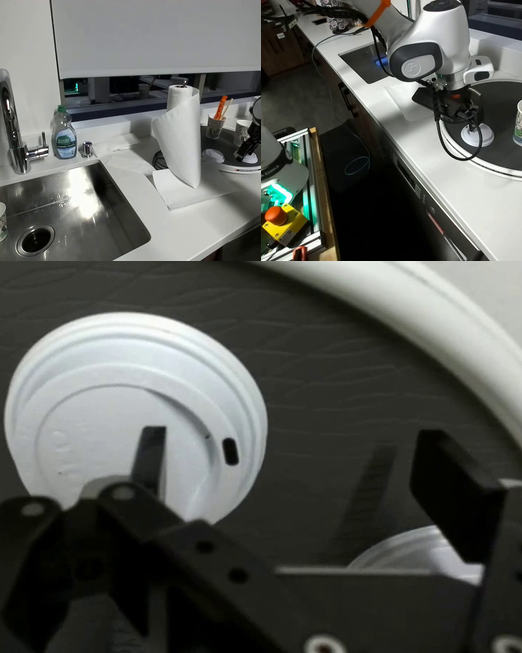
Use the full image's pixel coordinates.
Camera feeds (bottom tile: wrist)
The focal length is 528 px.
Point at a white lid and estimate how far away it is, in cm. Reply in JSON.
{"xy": [114, 374], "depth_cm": 15.8}
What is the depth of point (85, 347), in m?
0.164
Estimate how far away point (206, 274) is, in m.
0.159
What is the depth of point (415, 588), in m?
0.092
